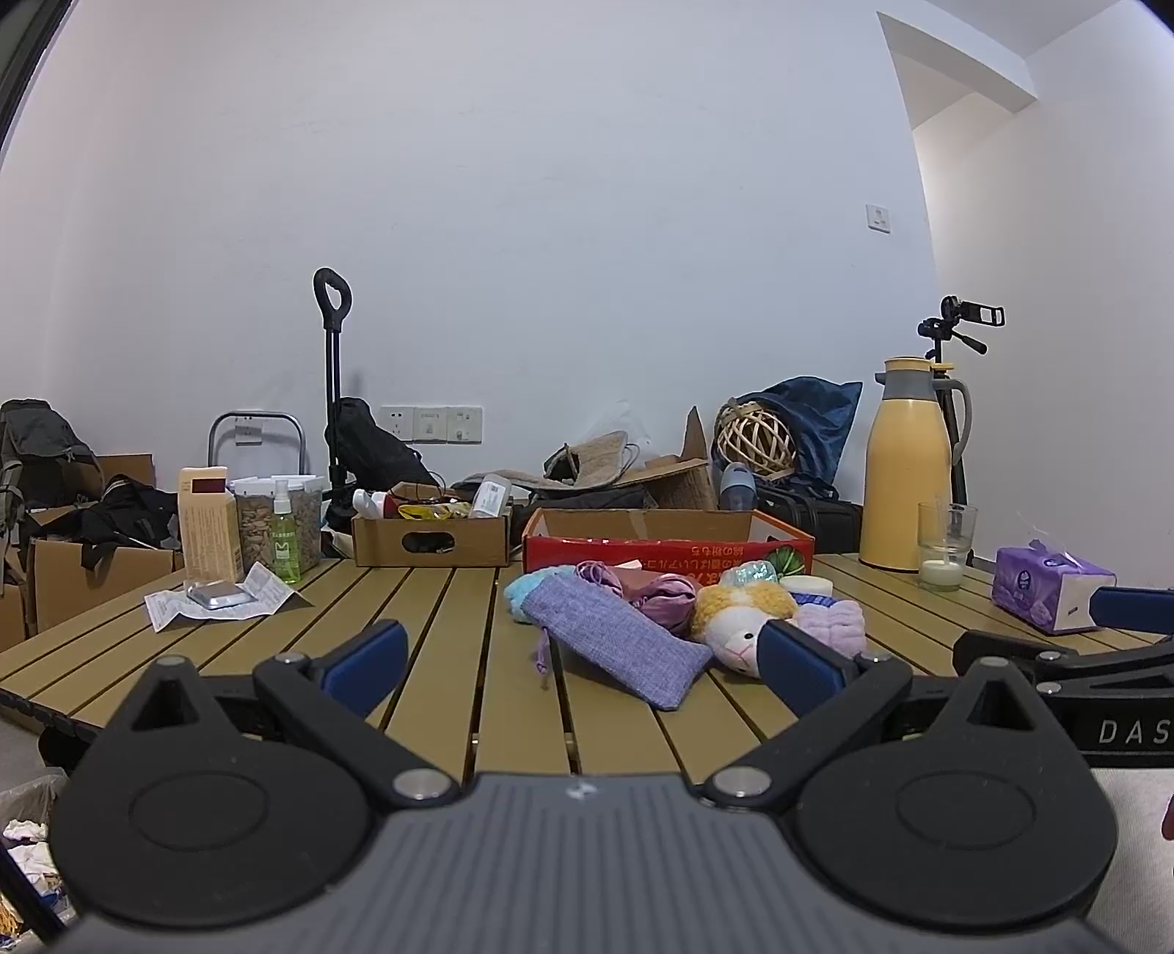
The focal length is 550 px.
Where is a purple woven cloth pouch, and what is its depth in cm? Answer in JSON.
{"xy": [658, 664], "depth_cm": 36.7}
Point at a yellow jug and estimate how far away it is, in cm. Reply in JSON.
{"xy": [910, 459], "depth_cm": 66.8}
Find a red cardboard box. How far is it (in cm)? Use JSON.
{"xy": [698, 544], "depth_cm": 57.7}
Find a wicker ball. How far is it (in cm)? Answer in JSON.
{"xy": [752, 435], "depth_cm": 122.2}
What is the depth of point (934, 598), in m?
0.554
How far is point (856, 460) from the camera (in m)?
1.422
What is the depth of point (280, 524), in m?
0.603
